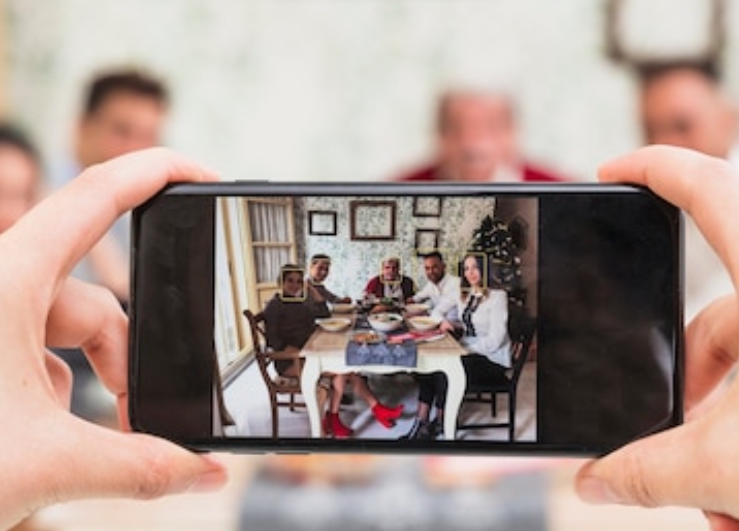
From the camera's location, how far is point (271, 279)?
749 mm

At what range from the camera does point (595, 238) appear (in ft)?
2.43

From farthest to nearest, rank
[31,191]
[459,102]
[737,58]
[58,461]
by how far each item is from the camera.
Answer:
[737,58]
[459,102]
[31,191]
[58,461]

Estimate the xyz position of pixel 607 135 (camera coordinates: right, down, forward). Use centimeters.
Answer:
(82, -44, 406)

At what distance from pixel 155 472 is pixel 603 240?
1.02 ft

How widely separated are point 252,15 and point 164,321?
134 inches

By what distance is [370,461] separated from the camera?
5.55ft

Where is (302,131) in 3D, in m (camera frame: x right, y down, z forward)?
(-0.23, -0.46, 4.12)

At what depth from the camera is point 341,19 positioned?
159 inches

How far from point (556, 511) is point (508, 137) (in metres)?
1.68

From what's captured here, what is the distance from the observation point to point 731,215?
685mm

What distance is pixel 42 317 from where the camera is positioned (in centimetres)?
69

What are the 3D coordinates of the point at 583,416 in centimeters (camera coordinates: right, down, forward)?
(14, 10, 75)

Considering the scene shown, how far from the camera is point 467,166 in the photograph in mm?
3000

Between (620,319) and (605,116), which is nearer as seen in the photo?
(620,319)

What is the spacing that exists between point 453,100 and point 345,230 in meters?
2.34

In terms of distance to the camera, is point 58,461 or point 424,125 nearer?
point 58,461

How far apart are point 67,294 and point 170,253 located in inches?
3.1

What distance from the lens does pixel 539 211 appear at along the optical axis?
74cm

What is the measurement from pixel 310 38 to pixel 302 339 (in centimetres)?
341

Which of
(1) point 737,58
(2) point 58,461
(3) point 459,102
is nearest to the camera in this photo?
(2) point 58,461

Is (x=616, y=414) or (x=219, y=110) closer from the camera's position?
(x=616, y=414)

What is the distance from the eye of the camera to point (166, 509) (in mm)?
1578
